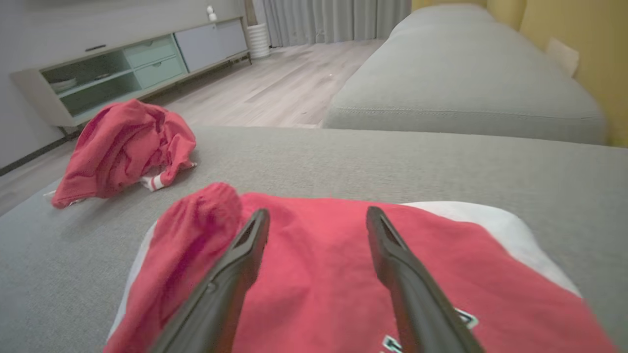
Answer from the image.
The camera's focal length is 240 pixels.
Point 517,243 and point 419,126: which one is nearer to the camera? Return JSON. -> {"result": "point 517,243"}
Quick one: depth of point 191,30? Measure in centimetres. Return JSON. -> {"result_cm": 204.6}
Which one is closer to the lens, point 96,80 or point 175,255, in this image? Return JSON. -> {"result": "point 175,255"}
